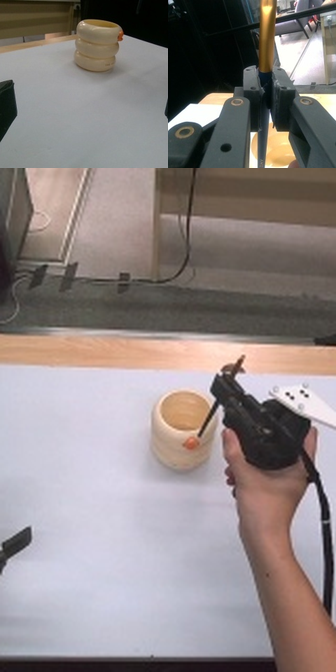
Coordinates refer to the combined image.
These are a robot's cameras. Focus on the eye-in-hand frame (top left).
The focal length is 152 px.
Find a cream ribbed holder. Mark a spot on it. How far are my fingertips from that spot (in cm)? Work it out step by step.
Where the fingertips would meet: at (88, 86), depth ~ 11.2 cm
Cream ribbed holder: at (97, 45), depth ~ 31.7 cm
Ahead = object depth - fingertip depth = 31.7 - 11.2 = 20.5 cm
Right of the fingertips ~ 3.8 cm
Down from the fingertips ~ -8.3 cm
Distance = sqrt(ahead**2 + right**2 + down**2) = sqrt(20.5**2 + 3.8**2 + (-8.3)**2) = 22.4 cm
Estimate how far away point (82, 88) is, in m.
0.292
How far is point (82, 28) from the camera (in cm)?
31.4
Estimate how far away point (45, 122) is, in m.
0.214
